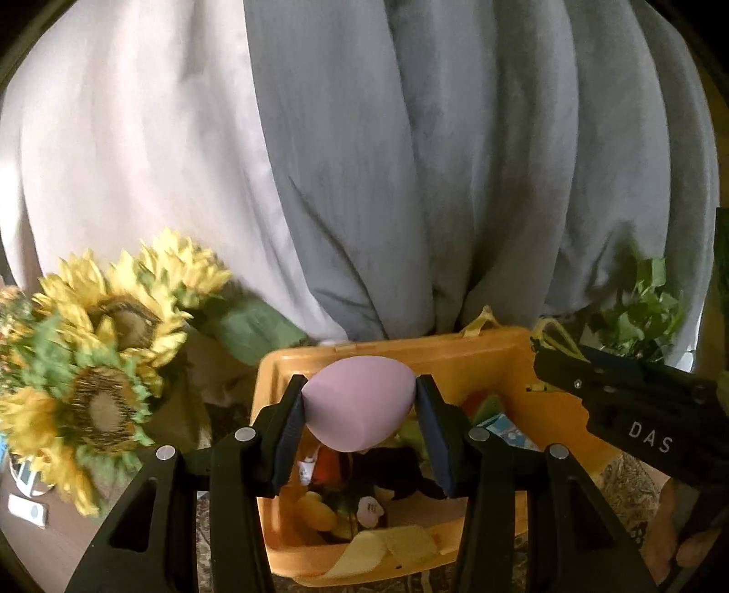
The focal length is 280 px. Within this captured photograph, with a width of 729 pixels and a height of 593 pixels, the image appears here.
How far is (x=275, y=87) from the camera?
0.672ft

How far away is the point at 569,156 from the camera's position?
190mm

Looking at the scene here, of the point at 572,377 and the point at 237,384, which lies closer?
the point at 572,377

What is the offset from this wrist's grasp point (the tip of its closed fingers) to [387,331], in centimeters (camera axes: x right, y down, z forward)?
(3.2, -0.8, 20.9)

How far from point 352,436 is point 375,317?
275mm

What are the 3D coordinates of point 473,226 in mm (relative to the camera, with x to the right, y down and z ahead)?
(123, -91, 282)

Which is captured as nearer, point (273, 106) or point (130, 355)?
point (130, 355)

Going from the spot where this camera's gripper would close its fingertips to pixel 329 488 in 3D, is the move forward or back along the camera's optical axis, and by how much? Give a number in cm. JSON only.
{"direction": "forward", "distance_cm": 6.6}

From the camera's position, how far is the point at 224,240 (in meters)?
0.24

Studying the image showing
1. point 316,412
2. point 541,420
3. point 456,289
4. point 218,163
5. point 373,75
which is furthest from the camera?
point 456,289

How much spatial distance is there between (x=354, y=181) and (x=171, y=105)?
191 mm

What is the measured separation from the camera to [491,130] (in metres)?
0.23

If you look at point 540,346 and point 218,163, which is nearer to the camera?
point 540,346

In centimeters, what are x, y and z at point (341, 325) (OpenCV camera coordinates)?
(-2.8, 2.3, 40.5)

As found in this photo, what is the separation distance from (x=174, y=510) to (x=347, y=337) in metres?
0.37

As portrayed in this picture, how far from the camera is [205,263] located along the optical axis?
7.25 inches

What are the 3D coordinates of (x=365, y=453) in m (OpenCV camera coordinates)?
(0.003, 0.136, 0.242)

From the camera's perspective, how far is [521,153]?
0.703 feet

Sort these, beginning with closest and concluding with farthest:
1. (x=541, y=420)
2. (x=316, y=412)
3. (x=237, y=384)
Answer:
(x=316, y=412) → (x=541, y=420) → (x=237, y=384)

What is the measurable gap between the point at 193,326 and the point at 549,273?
0.39 metres

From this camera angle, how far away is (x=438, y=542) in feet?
0.35

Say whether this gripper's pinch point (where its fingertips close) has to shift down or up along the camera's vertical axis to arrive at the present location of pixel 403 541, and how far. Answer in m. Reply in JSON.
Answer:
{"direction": "down", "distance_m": 0.076}

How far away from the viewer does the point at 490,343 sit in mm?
279

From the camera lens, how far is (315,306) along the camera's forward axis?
1.225ft

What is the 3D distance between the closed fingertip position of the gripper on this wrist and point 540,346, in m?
0.11

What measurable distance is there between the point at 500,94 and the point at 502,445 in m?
0.32

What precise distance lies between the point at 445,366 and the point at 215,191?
0.28 meters
